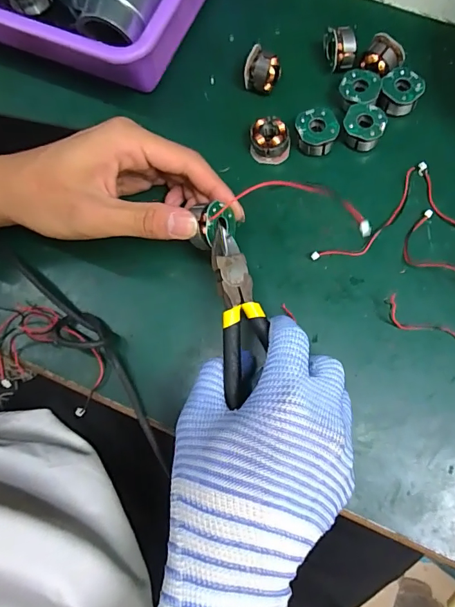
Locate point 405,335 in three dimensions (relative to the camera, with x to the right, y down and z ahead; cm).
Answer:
(12.6, 2.1, 27.4)

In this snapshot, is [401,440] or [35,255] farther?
[35,255]

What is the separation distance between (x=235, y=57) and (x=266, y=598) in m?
0.380

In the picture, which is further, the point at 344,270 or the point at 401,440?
the point at 344,270

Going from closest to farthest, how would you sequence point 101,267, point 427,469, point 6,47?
point 427,469, point 101,267, point 6,47

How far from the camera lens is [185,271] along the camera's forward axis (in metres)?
0.309

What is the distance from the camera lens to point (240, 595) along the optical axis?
190 mm

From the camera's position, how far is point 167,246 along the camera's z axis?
315mm

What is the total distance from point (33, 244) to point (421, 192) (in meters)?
0.293

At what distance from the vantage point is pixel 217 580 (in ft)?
0.621

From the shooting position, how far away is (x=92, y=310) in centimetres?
31.1

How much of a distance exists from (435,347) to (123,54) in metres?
0.289

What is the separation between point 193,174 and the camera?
267mm

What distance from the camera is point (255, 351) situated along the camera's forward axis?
27.1cm

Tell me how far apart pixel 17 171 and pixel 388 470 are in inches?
11.55

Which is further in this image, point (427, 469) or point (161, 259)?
point (161, 259)

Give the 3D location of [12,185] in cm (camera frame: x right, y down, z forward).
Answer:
(-12.4, -7.2, 26.6)

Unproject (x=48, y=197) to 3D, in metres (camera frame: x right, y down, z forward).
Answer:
(-0.102, -0.064, 0.261)

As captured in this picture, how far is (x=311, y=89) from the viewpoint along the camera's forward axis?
336 millimetres

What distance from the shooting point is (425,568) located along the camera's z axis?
0.891 metres

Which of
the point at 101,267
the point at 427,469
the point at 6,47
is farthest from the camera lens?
the point at 6,47

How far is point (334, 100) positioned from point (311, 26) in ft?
0.260

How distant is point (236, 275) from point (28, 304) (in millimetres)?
161
